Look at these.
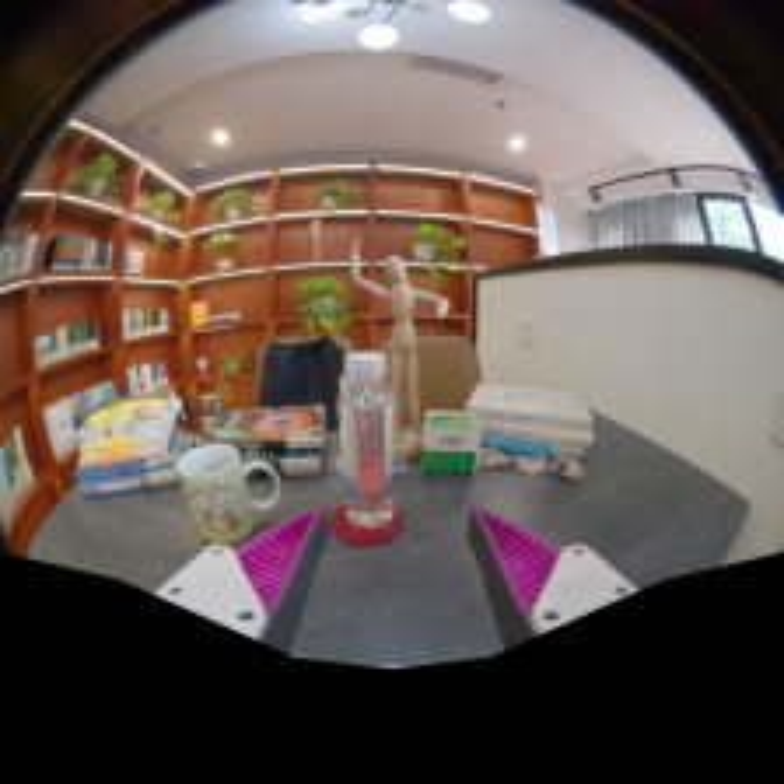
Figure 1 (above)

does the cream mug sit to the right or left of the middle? left
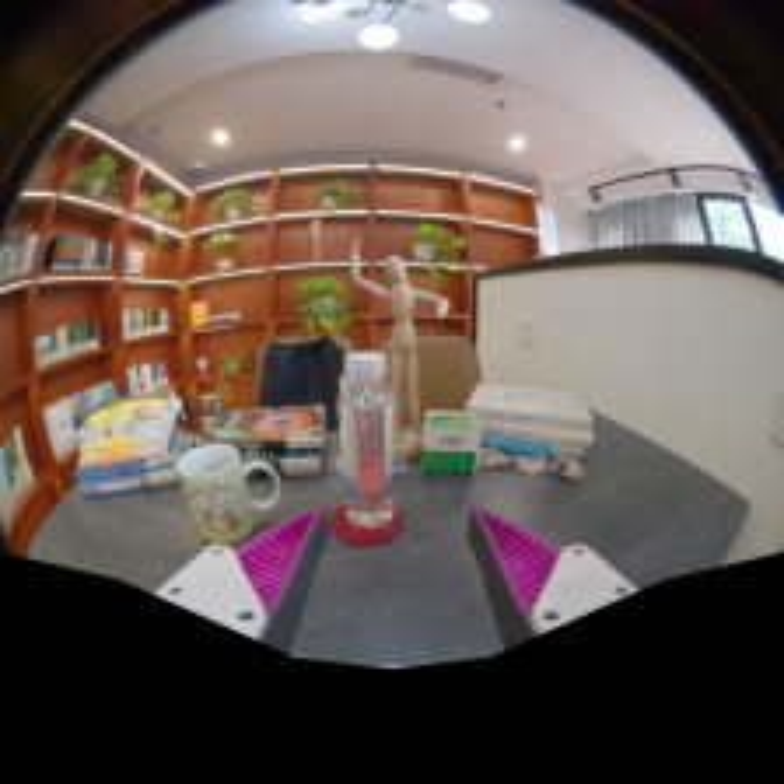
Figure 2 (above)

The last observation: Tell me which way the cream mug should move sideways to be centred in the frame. right
